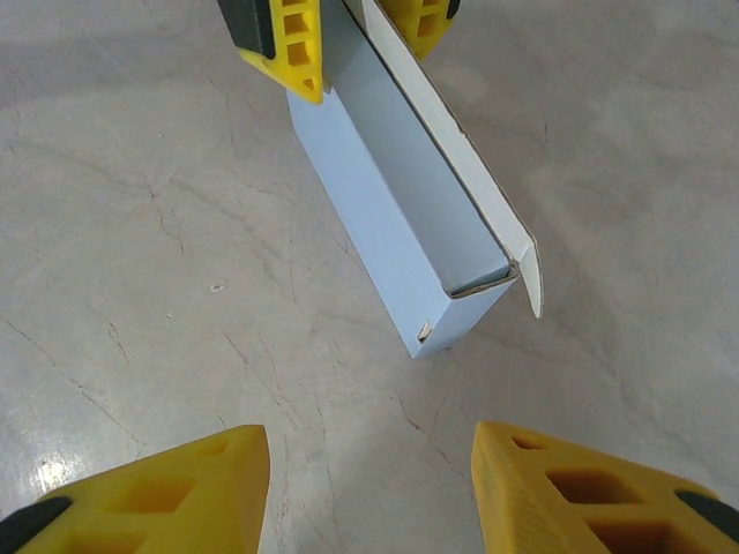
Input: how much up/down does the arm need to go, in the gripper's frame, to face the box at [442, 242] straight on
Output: Up by 5mm
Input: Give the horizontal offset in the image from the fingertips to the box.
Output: Right by 29mm
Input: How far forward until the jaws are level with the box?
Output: 102mm
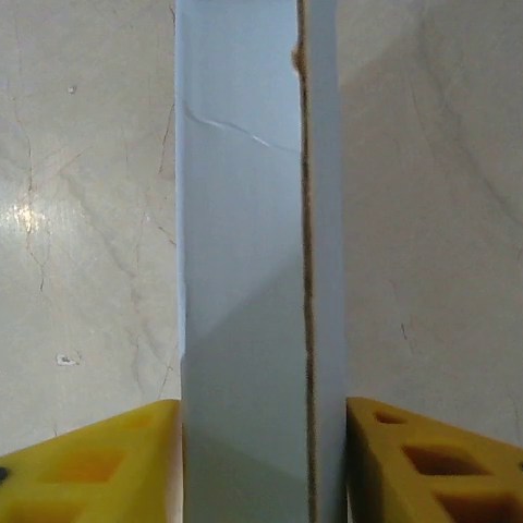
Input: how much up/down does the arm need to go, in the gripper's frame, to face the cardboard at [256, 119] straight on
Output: Up by 61mm
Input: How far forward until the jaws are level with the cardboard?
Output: 16mm
